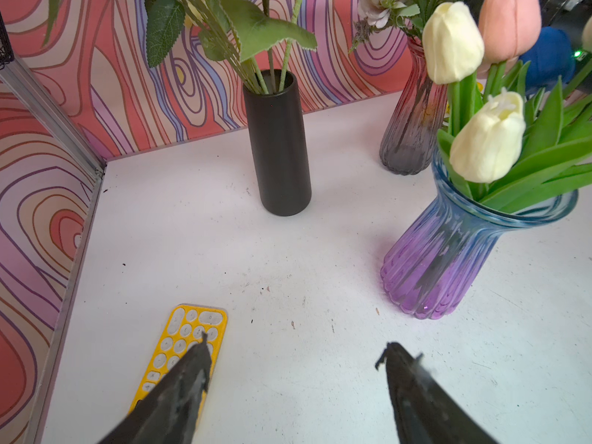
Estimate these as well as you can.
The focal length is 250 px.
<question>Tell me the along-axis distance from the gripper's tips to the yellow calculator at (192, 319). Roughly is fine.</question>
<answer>0.20 metres</answer>
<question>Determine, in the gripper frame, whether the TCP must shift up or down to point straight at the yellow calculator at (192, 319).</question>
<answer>Down</answer>
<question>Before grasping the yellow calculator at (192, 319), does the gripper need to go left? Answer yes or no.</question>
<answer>Yes</answer>
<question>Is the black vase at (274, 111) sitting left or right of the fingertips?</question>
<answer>Left</answer>
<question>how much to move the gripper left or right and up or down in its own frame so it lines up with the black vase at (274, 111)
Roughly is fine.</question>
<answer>Left by 0.02 metres; up by 0.06 metres</answer>
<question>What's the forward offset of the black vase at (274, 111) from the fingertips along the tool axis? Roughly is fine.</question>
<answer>0.27 metres</answer>
